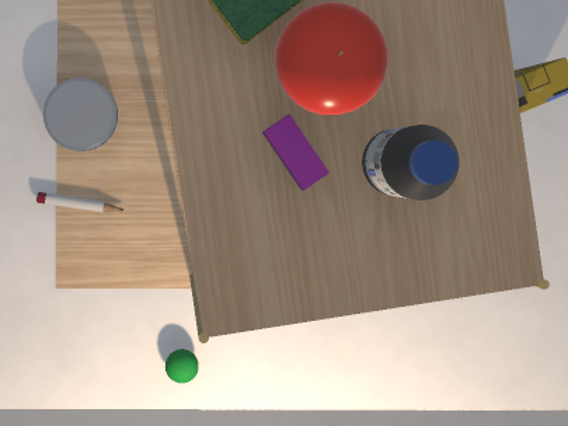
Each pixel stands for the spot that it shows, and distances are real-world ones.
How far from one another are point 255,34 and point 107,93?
0.449 m

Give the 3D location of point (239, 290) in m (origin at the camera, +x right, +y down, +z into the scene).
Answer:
(-0.035, 0.061, 0.832)

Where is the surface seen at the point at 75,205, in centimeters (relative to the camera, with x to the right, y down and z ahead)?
(-24.6, -0.9, 122.9)

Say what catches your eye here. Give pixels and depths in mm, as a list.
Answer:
- marker (75, 202): 1229 mm
- can (80, 114): 1203 mm
- block (295, 152): 812 mm
- ball (181, 366): 1227 mm

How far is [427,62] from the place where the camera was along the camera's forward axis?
0.839 m

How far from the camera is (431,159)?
71.4cm

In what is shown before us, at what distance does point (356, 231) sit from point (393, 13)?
0.175 m

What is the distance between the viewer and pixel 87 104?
1.203m

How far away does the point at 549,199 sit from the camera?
130.3 centimetres

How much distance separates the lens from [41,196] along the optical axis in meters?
1.224

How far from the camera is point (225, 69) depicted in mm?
822

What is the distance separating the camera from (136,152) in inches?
49.07

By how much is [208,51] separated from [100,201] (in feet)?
1.508

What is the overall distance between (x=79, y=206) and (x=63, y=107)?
119mm

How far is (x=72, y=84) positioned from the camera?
1200 mm
